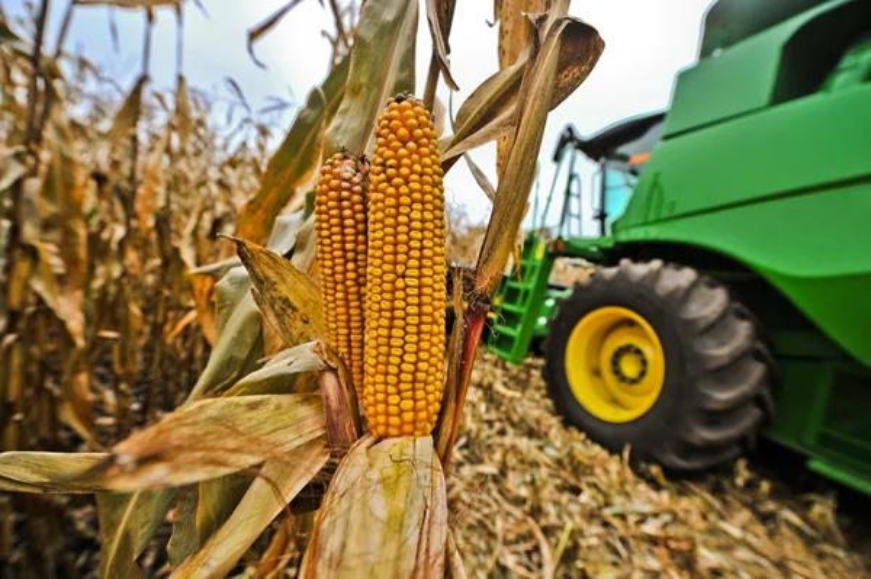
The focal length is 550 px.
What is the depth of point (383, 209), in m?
1.463
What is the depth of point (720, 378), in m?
3.935
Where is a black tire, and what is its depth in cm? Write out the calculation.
Position in the image: (694, 367)
Edge pixels: (587, 280), (752, 443)
Size in the image = sqrt((752 - 587)^2 + (443 - 280)^2) = 232 px
Real size: about 174.0 cm
Distance = focal length * real size / size in the image = 550 * 174.0 / 232 = 412.5 cm
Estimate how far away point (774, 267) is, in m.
3.694
